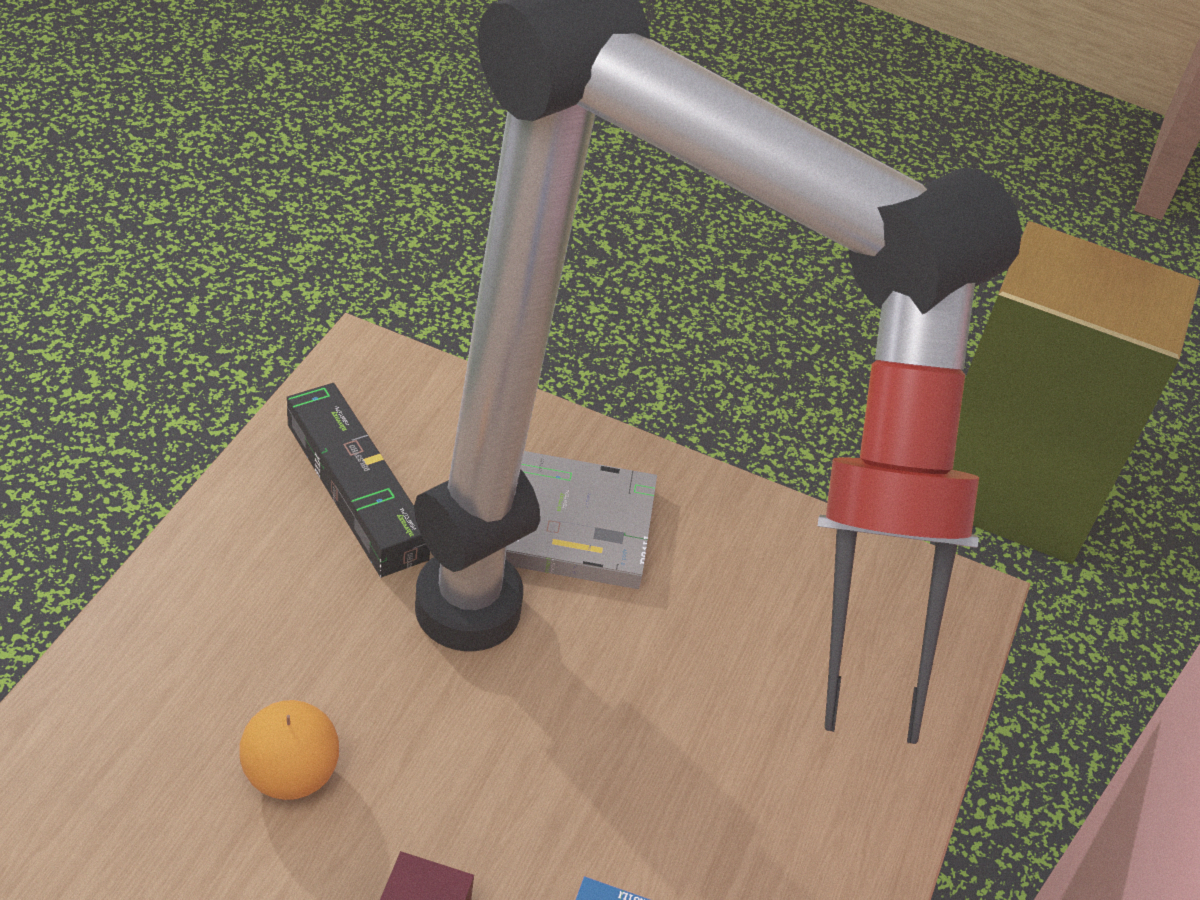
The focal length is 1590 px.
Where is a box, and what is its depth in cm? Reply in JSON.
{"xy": [357, 479], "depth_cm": 135.5}
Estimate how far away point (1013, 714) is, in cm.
217.4
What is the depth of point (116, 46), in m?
3.01
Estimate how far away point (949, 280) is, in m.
0.88
